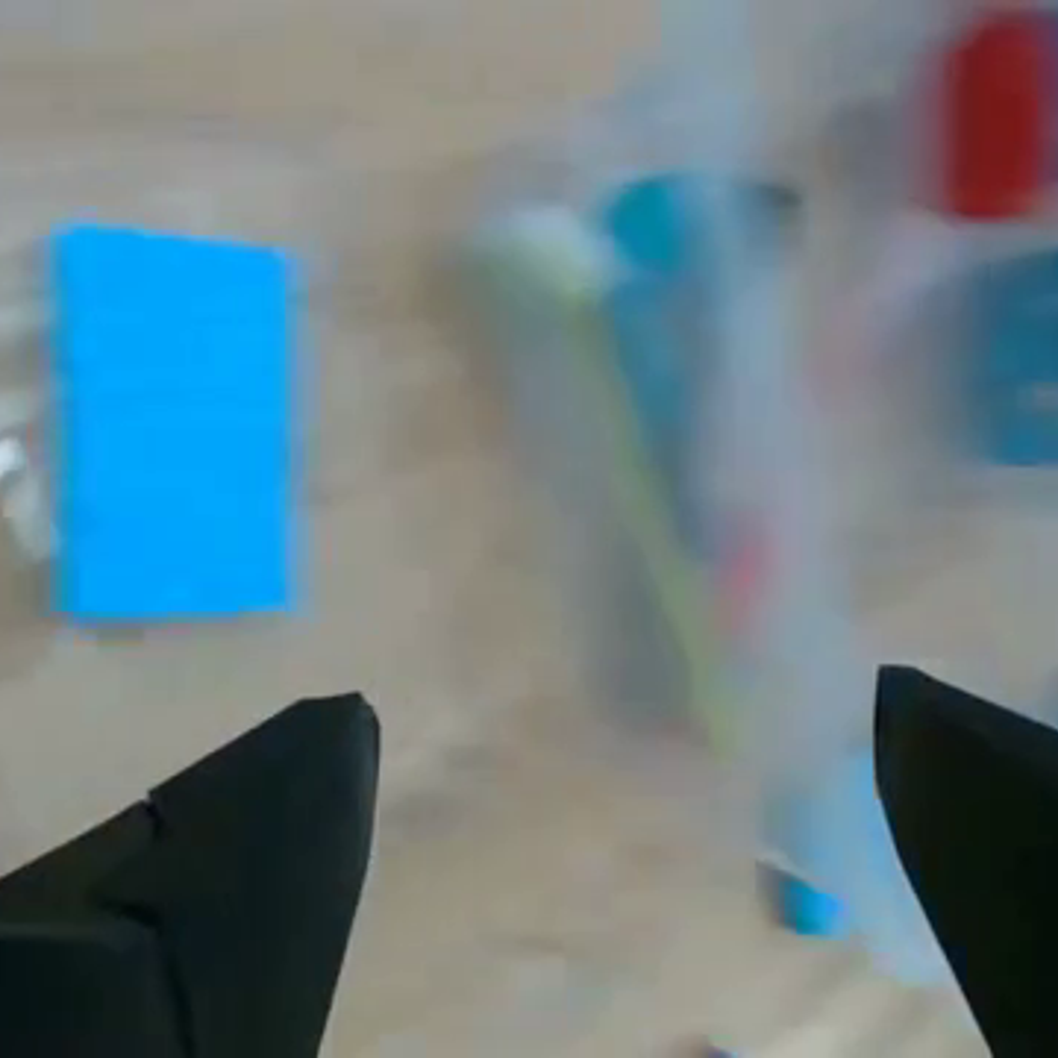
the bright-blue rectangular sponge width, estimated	6.1 centimeters
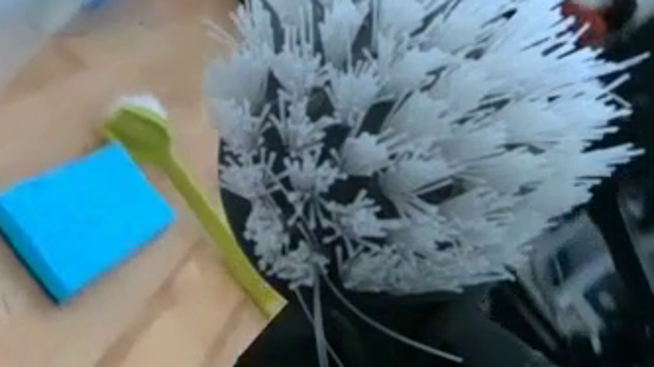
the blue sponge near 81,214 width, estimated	6.3 centimeters
